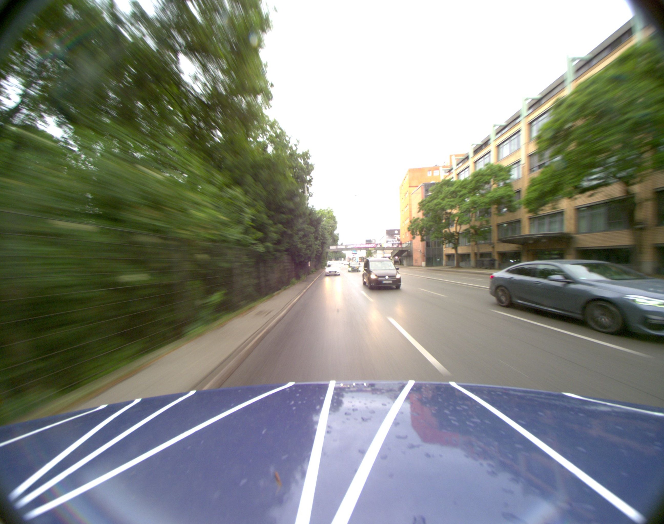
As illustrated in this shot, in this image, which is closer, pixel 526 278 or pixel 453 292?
pixel 526 278

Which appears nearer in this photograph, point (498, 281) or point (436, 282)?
point (498, 281)

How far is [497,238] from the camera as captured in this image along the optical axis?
118ft

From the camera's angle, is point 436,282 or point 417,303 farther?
point 436,282

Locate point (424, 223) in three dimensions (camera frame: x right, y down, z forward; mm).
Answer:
(14948, -6695, 38274)

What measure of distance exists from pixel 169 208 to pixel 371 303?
7.28 m

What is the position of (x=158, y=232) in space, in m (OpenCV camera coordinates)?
(-3.26, -0.59, 4.35)

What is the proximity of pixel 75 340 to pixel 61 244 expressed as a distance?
1.43 metres

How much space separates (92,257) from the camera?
3.59 meters

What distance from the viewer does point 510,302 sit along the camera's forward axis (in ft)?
22.5

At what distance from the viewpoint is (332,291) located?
523 inches

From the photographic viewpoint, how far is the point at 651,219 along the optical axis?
719 inches

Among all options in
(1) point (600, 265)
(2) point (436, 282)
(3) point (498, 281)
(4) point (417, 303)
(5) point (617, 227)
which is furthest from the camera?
(1) point (600, 265)

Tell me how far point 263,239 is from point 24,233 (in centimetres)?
594

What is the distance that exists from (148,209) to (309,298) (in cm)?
760

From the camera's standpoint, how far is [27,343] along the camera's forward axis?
3.04m

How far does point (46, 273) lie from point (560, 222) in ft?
122

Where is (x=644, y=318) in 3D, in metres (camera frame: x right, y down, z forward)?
(6.23, 1.09, 4.67)

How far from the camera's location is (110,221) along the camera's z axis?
12.9ft

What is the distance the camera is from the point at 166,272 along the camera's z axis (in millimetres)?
4605

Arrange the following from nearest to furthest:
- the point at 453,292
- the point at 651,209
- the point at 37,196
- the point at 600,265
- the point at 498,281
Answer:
the point at 37,196, the point at 498,281, the point at 453,292, the point at 651,209, the point at 600,265

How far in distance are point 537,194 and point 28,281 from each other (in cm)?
2447

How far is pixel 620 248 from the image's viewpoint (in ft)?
68.1
